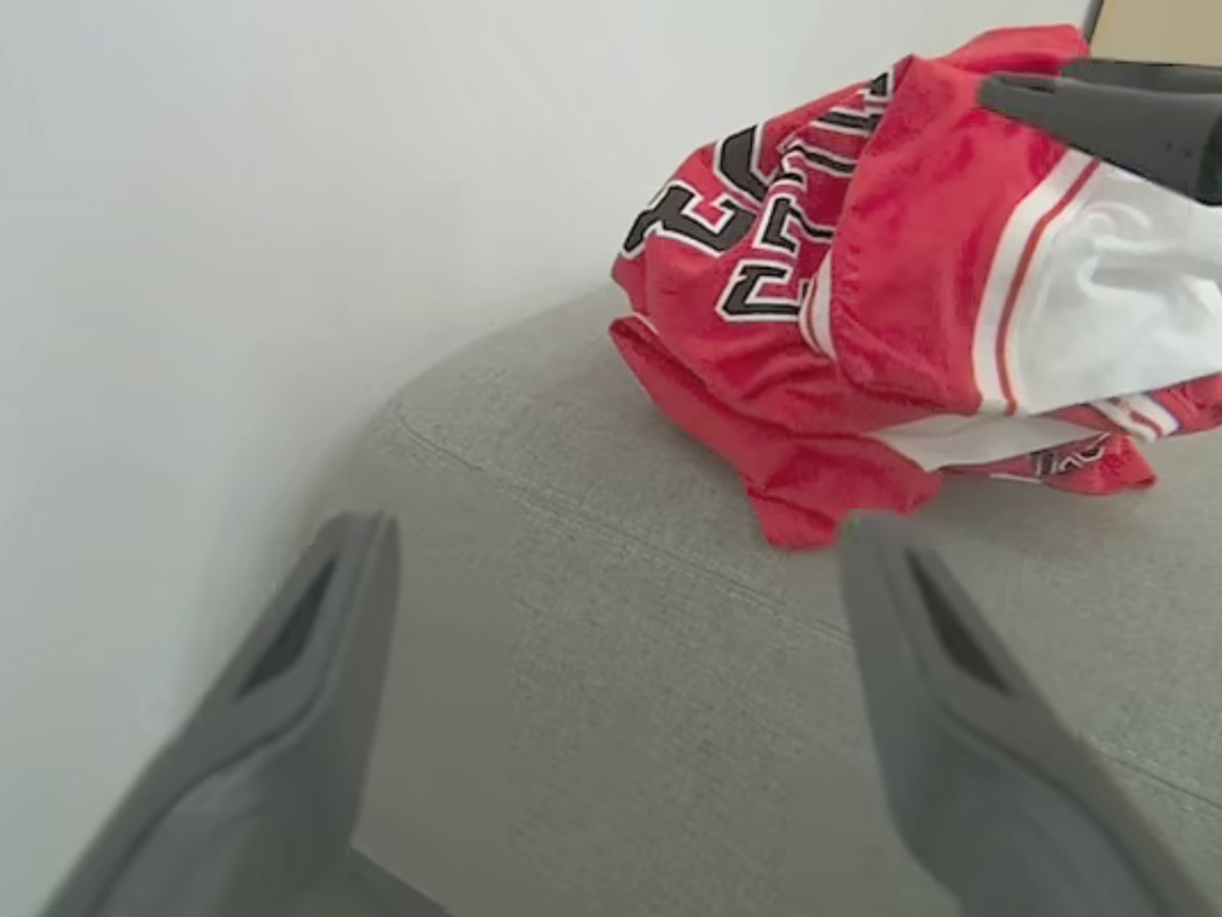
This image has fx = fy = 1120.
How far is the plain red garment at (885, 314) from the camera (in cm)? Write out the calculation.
True size ~ 19.5 cm
Edges: (645, 388), (1168, 228)
Apparent size = sqrt((1168 - 645)**2 + (388 - 228)**2) = 547 px
Distance from the camera = focal length * true size / apparent size = 1120 * 19.5 / 547 = 39.9 cm
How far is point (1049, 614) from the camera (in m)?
0.389
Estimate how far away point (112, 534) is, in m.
0.465
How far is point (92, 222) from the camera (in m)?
0.406
